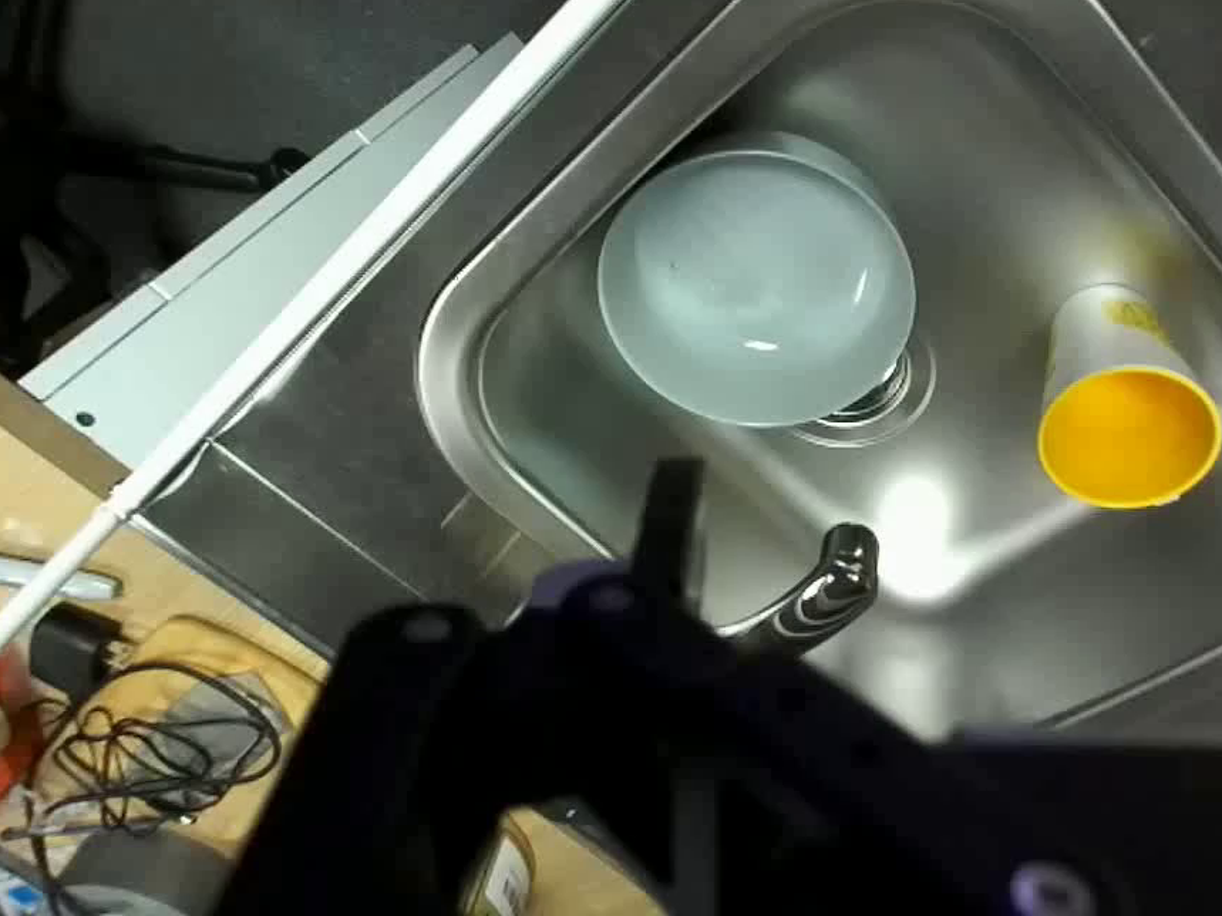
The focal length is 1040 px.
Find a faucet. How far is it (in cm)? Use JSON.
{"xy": [831, 589], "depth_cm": 40.1}
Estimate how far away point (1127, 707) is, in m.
0.615
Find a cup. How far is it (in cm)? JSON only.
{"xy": [1130, 437], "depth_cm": 60.7}
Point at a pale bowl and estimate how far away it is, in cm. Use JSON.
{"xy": [753, 290], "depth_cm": 63.9}
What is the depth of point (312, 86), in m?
1.393
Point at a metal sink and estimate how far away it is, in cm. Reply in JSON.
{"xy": [987, 148], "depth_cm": 57.7}
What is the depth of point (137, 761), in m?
0.826
